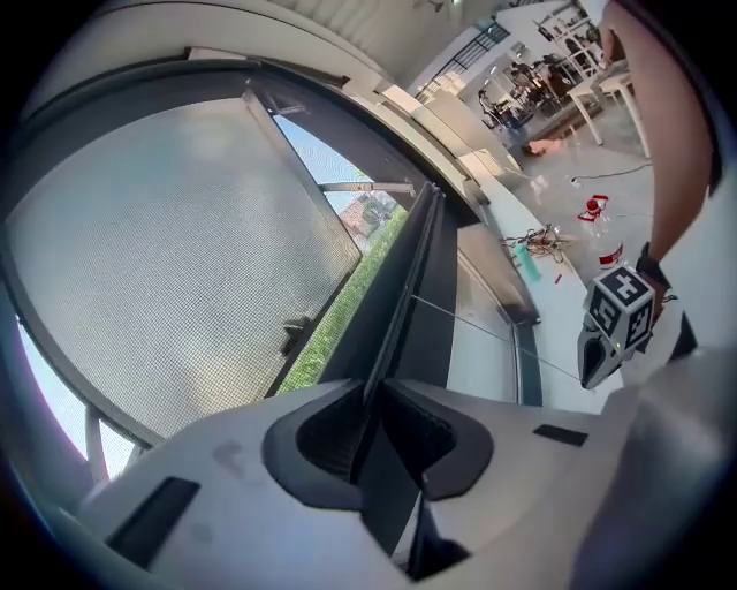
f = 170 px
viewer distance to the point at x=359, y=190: 492 mm
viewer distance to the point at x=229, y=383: 291 mm
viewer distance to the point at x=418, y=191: 435 mm
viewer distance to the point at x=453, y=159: 1775 mm
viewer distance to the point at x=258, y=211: 399 mm
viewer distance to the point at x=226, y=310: 320 mm
